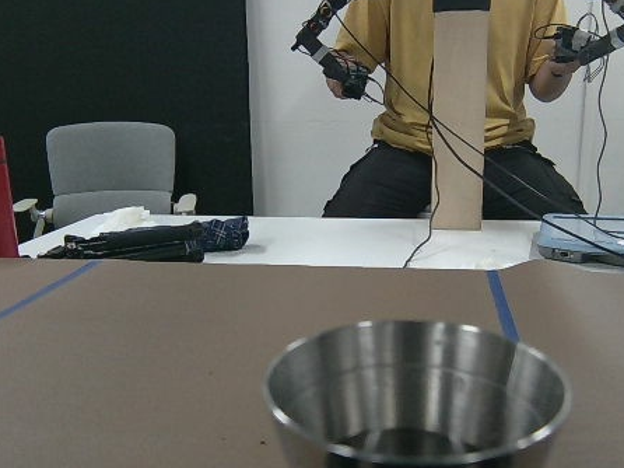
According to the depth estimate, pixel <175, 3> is 2.33m from the camera.
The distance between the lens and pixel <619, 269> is 0.94m.
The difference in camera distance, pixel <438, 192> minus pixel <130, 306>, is 0.65m.
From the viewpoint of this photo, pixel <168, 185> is 2.39m away.
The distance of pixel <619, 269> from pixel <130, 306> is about 0.72m.
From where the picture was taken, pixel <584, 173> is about 2.39m away.
